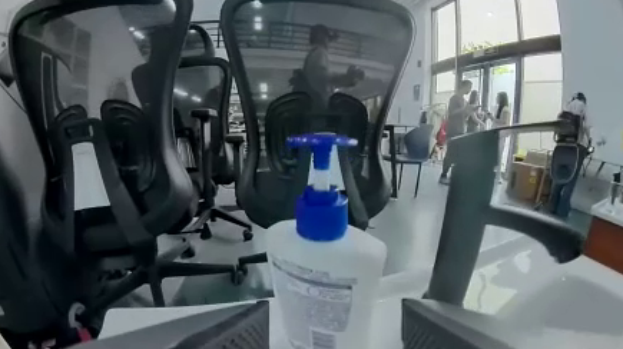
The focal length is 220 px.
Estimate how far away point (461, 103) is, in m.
2.842
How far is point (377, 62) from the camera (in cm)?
53.5
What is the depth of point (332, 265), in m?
0.106
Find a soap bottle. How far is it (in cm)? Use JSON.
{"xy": [325, 263], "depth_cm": 10.6}
